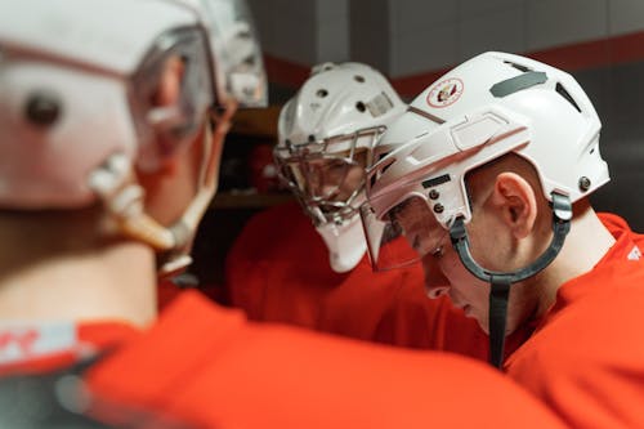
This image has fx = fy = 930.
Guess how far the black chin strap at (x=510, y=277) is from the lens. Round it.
Approximately 101 centimetres.
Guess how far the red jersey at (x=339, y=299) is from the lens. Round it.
Approximately 137 centimetres.
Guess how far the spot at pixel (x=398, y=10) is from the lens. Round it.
Approximately 188 centimetres.
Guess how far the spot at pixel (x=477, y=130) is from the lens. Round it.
Approximately 100 centimetres.
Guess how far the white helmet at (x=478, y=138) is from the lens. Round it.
Approximately 100 centimetres.
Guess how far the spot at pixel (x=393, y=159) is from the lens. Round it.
Approximately 104 centimetres.
